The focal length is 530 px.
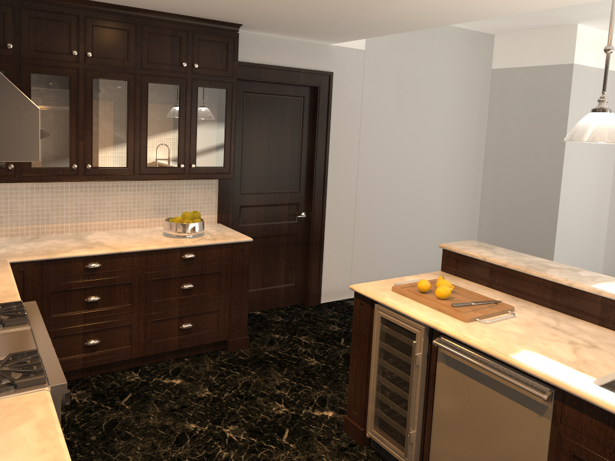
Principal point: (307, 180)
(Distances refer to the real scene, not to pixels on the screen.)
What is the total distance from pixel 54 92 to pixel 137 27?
2.44ft

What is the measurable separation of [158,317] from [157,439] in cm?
100

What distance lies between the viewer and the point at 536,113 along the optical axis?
594 centimetres

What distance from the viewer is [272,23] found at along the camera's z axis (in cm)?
413

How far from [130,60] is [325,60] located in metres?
1.95

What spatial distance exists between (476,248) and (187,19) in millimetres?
2665

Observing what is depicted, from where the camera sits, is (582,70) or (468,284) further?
(582,70)

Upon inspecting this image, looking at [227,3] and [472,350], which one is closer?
[472,350]

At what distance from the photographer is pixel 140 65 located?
3.87 metres

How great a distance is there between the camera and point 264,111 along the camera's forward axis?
16.1 feet

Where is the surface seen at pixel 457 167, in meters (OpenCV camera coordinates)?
(1.79, -0.15, 6.31)

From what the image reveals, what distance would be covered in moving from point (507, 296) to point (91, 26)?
3.21m

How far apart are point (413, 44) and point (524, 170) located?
1941mm

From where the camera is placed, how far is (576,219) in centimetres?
596

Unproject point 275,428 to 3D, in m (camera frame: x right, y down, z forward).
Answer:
(-0.19, 1.49, 3.18)

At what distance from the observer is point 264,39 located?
4730mm

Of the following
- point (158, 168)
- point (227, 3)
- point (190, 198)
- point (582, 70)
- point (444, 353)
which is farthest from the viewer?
point (582, 70)

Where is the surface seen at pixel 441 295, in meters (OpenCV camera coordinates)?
(0.71, 0.61, 2.82)

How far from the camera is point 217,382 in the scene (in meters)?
3.70

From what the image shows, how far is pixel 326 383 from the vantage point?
12.4 feet

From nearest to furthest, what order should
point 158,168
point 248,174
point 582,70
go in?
point 158,168 → point 248,174 → point 582,70

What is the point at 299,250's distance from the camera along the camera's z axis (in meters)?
5.30

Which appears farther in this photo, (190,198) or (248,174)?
(248,174)
